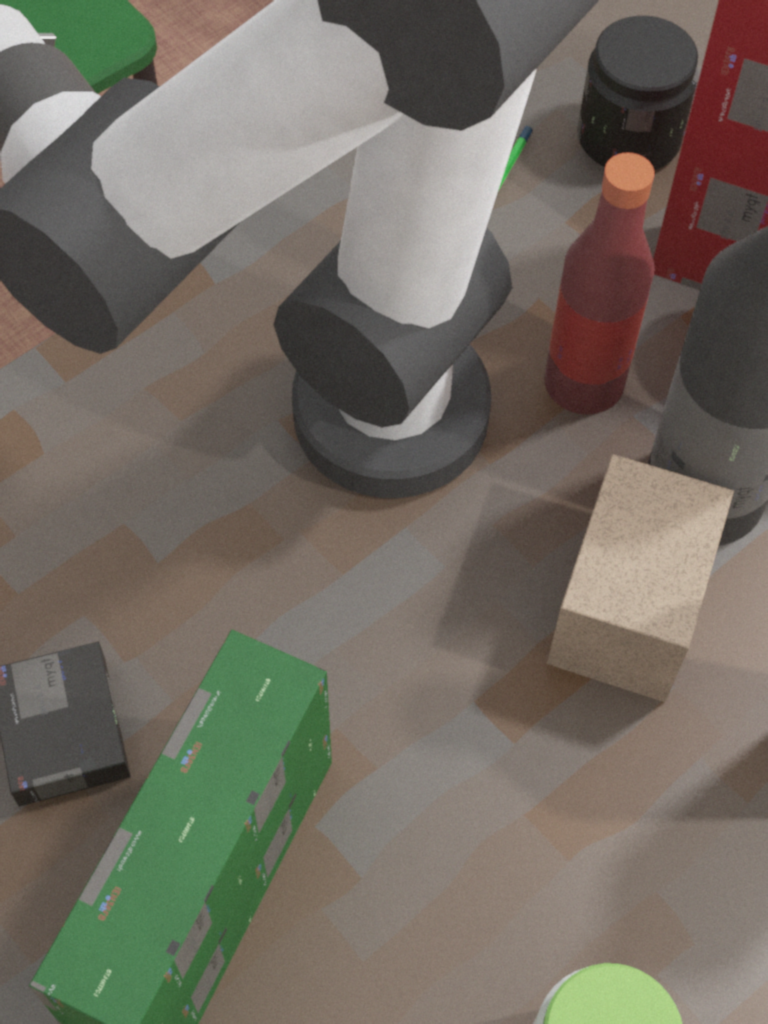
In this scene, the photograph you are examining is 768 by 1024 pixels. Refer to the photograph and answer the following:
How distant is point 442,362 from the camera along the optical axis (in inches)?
40.05

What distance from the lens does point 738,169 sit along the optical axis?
1.10 m

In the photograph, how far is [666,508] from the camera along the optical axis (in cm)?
102.6

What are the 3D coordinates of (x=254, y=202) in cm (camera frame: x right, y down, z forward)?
(-7.0, -16.7, 85.8)

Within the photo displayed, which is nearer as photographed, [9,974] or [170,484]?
[9,974]

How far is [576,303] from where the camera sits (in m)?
1.06

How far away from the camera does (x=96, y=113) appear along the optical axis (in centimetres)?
90.4

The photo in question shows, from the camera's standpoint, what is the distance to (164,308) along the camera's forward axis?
47.56 inches

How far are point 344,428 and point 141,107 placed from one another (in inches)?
12.61

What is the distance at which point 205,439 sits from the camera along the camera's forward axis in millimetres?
1152

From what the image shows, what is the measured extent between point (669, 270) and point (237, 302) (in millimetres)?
331

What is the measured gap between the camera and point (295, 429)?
114.5 cm

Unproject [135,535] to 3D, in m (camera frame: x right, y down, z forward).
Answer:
(-0.174, 0.016, 1.113)

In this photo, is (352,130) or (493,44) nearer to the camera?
(493,44)

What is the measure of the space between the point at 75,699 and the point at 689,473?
0.43 m

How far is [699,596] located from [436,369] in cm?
21.9

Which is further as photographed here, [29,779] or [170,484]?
[170,484]
